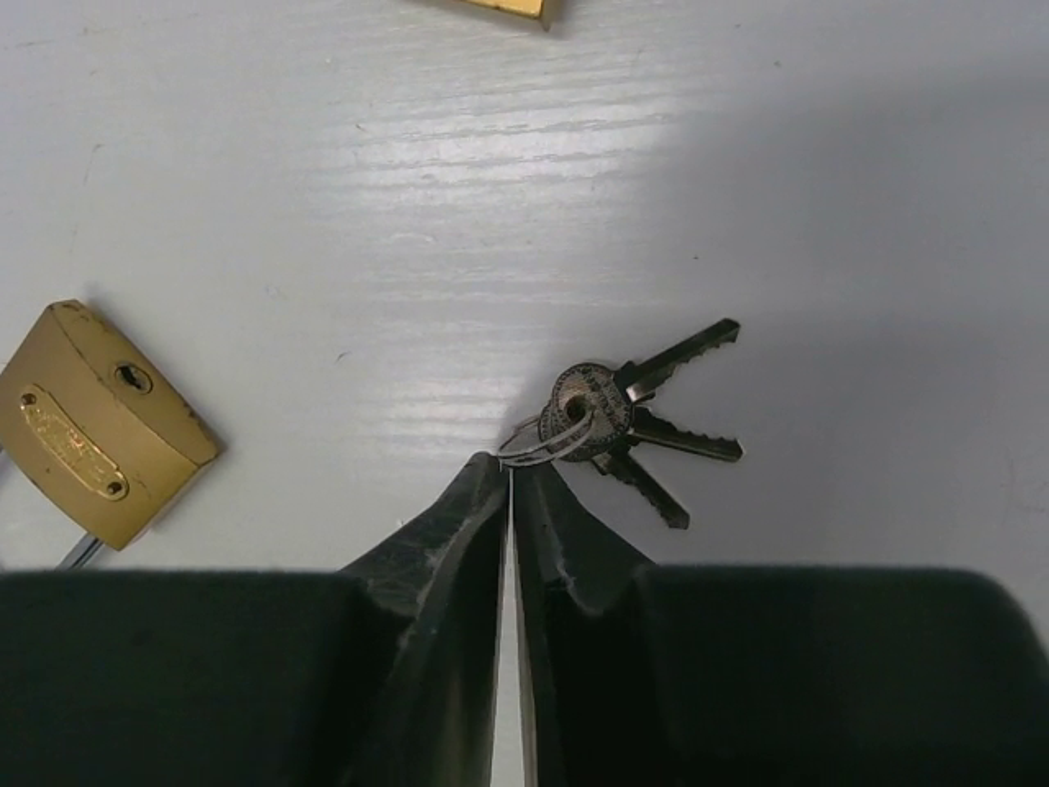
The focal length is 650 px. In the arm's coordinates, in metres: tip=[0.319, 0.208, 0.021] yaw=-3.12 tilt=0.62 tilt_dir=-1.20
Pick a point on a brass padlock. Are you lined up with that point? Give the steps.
Brass padlock: pixel (95, 427)
Going straight down, the gripper lands at: (518, 455)
Error right in the picture ≈ -0.109 m
Error up in the picture ≈ 0.003 m
Picture right, in the arm's axes = (cos(yaw), sin(yaw)) = (cos(-3.12), sin(-3.12)) = (-1.000, -0.022)
Picture up, in the arm's axes = (-sin(yaw), cos(yaw)) = (0.022, -1.000)
Move = error right × picture right + error up × picture up = -0.109 × (-1.000, -0.022) + 0.003 × (0.022, -1.000) = (0.109, -0.001) m
New position = tip + move = (0.319, 0.208) + (0.109, -0.001) = (0.428, 0.207) m
Length of the move = √(0.109² + (-0.001)²) = 0.109 m
Lined up (within 0.02 m)? 0.109 ≥ 0.02, so no
